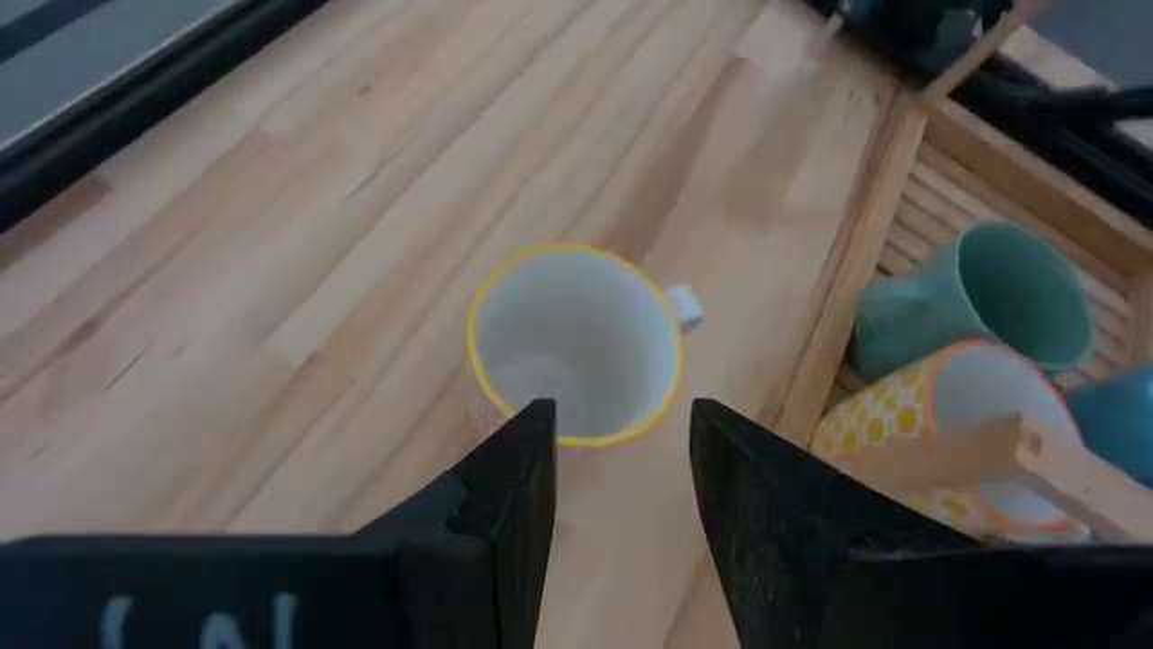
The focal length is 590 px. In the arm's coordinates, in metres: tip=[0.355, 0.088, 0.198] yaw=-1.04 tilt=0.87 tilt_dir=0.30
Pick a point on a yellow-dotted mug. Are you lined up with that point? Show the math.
Yellow-dotted mug: pixel (975, 384)
Where the gripper would land if lowered vertically: (497, 560)
Gap right in the picture ≈ 0.212 m
Gap up in the picture ≈ 0.071 m
Picture right, in the arm's axes = (cos(yaw), sin(yaw)) = (cos(-1.04), sin(-1.04)) = (0.506, -0.862)
Picture up, in the arm's axes = (-sin(yaw), cos(yaw)) = (0.862, 0.506)
Move = gap right · picture right + gap up · picture up = 0.212 · (0.506, -0.862) + 0.071 · (0.862, 0.506) = (0.168, -0.147) m
New position = tip + move = (0.355, 0.088) + (0.168, -0.147) = (0.523, -0.059) m
Length of the move = √(0.168² + (-0.147)²) = 0.223 m
Lined up (within 0.02 m)? 0.223 ≥ 0.02, so no
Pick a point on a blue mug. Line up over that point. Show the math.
Blue mug: pixel (1110, 404)
Where the gripper would land if lowered vertically: (497, 560)
Gap right in the picture ≈ 0.323 m
Gap up in the picture ≈ 0.077 m
Picture right, in the arm's axes = (cos(yaw), sin(yaw)) = (cos(-1.04), sin(-1.04)) = (0.506, -0.862)
Picture up, in the arm's axes = (-sin(yaw), cos(yaw)) = (0.862, 0.506)
Move = gap right · picture right + gap up · picture up = 0.323 · (0.506, -0.862) + 0.077 · (0.862, 0.506) = (0.230, -0.239) m
New position = tip + move = (0.355, 0.088) + (0.230, -0.239) = (0.585, -0.151) m
Length of the move = √(0.230² + (-0.239)²) = 0.332 m
Lined up before the move (within 0.02 m)? 0.332 ≥ 0.02, so no
